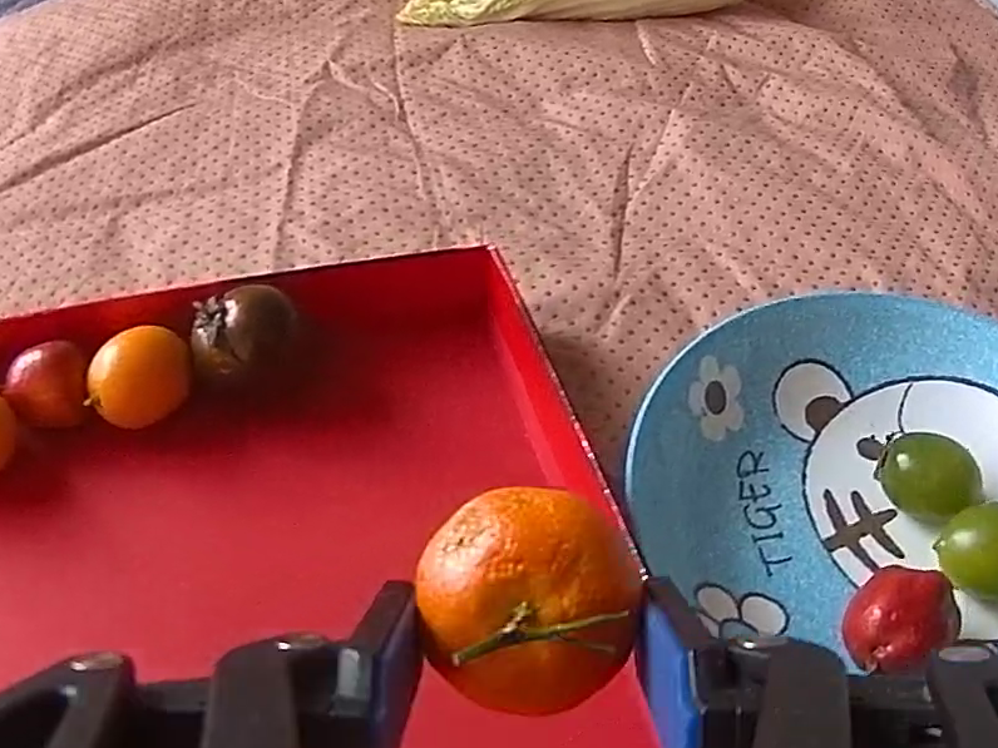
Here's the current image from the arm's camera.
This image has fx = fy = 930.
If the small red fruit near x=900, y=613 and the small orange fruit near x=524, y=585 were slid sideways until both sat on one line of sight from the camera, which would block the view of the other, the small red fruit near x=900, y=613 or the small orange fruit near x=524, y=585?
the small orange fruit
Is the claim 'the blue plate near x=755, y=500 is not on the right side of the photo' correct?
no
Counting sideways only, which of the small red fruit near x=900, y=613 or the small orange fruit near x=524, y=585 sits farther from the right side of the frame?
the small orange fruit
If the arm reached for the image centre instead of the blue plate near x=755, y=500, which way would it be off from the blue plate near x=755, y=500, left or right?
left
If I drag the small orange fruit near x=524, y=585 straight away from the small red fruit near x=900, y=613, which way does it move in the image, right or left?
left
